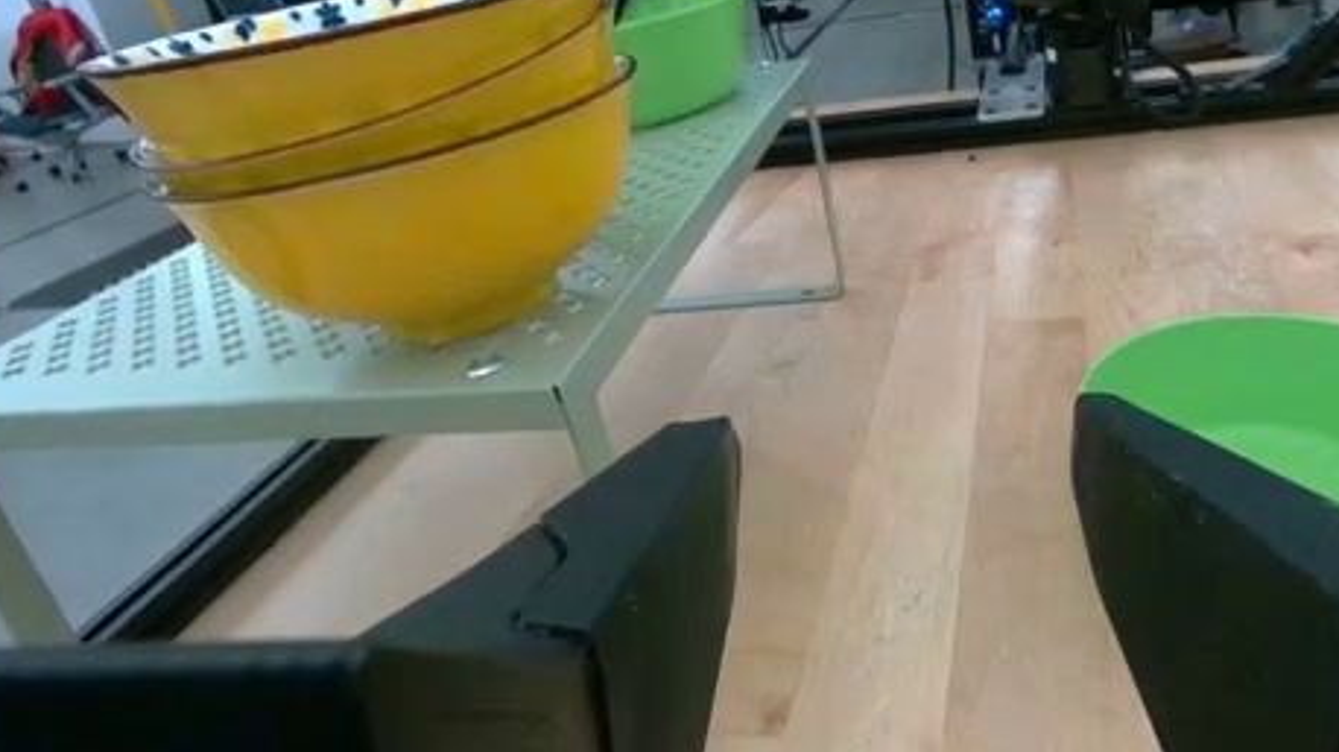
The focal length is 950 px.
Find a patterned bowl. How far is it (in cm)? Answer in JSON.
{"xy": [252, 83], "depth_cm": 18.2}
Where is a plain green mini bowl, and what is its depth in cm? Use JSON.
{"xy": [1337, 405], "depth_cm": 34.0}
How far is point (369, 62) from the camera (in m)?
0.185
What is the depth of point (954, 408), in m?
0.421
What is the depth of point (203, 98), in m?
0.184
